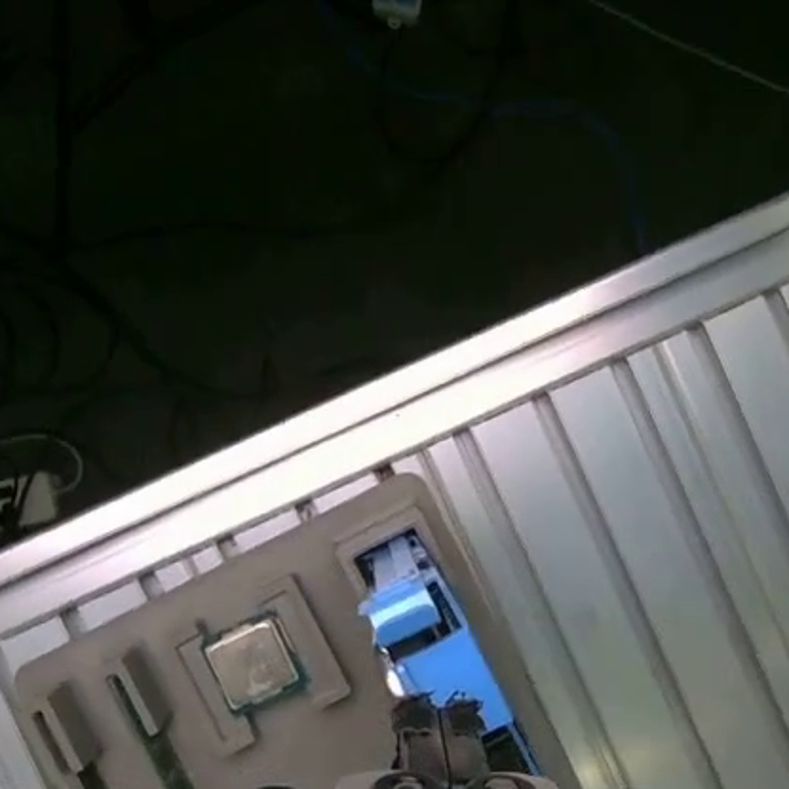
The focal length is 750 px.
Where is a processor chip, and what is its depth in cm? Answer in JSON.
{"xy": [251, 664], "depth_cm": 32.2}
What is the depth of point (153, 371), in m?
1.157
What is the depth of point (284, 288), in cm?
115.9
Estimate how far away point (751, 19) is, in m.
1.174
